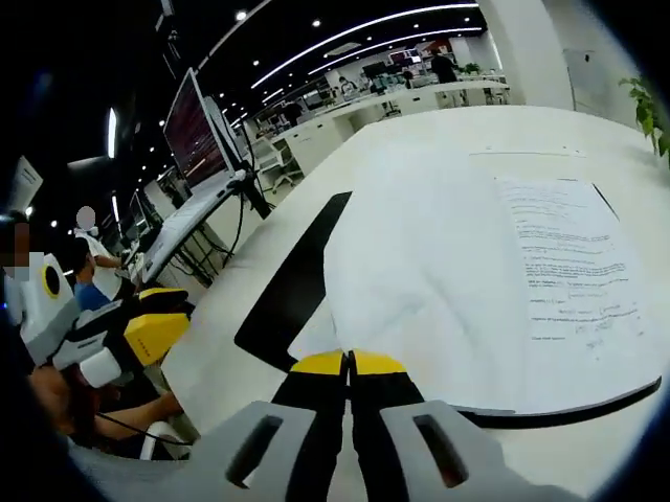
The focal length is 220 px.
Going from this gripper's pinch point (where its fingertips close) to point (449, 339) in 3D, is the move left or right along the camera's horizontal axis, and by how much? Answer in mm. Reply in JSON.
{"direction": "right", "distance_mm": 73}

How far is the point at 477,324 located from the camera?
137 mm

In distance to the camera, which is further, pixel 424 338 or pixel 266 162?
pixel 266 162

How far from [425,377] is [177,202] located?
6.457 metres

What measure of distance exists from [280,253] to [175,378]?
27.3cm

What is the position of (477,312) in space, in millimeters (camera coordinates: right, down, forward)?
(103, 43, 144)

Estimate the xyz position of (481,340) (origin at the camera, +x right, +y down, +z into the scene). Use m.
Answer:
(0.098, 0.060, 0.127)

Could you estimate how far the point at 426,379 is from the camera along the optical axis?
0.416ft

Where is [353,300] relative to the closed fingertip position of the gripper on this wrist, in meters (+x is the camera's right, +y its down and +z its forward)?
(0.005, -0.020, 0.081)

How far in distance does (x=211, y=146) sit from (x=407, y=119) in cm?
74.3

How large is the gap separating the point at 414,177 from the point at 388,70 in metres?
5.711

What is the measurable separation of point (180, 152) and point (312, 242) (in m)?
0.459

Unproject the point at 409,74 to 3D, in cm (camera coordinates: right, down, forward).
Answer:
(116.3, -320.9, 278.4)

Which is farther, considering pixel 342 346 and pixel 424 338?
pixel 342 346

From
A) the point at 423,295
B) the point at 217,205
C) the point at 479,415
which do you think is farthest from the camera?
the point at 217,205

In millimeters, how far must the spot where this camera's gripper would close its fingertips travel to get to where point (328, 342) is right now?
70

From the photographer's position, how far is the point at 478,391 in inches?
4.04

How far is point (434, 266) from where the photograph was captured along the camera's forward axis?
0.196m

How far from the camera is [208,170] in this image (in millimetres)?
373

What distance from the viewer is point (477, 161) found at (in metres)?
0.317

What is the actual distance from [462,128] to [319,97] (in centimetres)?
555.4

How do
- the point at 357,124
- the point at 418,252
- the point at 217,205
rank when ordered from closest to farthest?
the point at 418,252 < the point at 217,205 < the point at 357,124

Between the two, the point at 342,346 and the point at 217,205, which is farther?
the point at 217,205

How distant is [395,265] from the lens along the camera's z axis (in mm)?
220

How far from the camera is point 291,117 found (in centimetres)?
406.7

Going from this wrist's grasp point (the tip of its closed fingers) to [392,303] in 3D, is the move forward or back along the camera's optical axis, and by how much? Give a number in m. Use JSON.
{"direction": "forward", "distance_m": 0.064}

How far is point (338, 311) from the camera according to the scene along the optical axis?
0.202m
